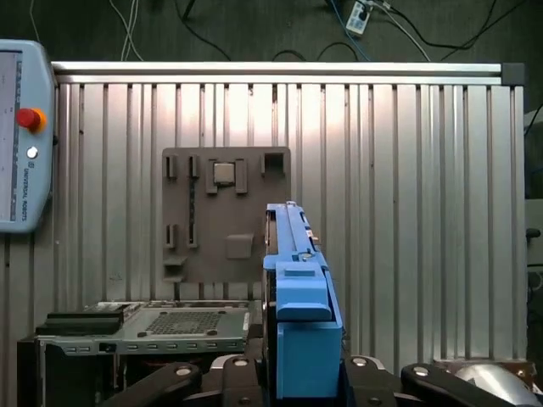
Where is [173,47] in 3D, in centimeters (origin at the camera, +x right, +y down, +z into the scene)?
(-39.7, -66.4, 138.4)

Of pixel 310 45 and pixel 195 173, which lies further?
pixel 310 45

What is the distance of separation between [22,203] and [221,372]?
0.541m

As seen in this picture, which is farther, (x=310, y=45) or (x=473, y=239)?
(x=310, y=45)

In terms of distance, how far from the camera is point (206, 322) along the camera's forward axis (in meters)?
0.428

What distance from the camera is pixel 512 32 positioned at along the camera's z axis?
1369 mm

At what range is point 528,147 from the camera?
4.540 feet

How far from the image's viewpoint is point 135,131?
1.803 feet

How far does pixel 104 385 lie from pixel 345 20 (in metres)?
1.447

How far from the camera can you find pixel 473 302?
0.550 metres

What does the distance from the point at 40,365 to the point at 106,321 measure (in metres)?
0.078

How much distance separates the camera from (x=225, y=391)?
0.096m

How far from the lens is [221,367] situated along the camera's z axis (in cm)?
11.1

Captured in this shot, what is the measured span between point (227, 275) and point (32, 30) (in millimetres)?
1552

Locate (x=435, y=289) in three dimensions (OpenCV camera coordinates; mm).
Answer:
(273, 135, 550)

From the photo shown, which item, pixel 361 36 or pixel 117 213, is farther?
pixel 361 36

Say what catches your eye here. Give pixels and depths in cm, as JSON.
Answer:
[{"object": "disk", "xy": [297, 281], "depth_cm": 11.3}, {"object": "ribbed table", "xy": [407, 213], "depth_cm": 55.1}]

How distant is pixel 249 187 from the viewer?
0.542 meters
